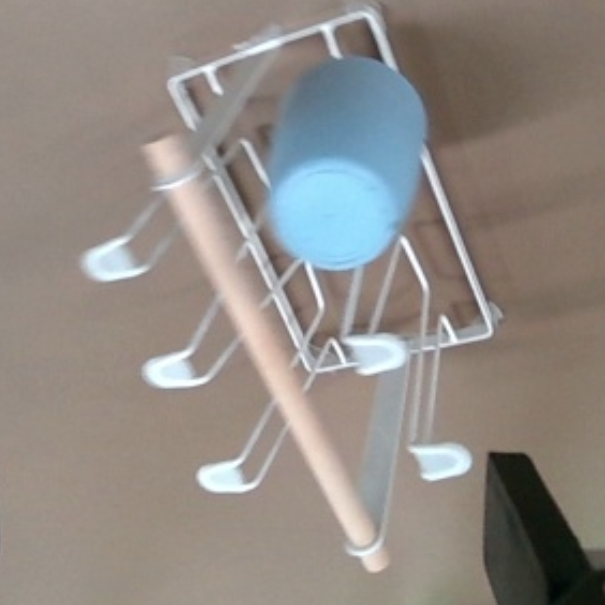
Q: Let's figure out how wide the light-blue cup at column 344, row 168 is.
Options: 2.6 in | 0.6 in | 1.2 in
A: 2.6 in
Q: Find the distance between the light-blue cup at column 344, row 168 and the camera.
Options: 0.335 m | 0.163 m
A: 0.335 m
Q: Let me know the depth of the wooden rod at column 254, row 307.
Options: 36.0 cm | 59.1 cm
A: 36.0 cm
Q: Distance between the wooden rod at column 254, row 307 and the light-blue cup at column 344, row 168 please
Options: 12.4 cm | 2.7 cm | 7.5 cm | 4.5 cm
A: 7.5 cm
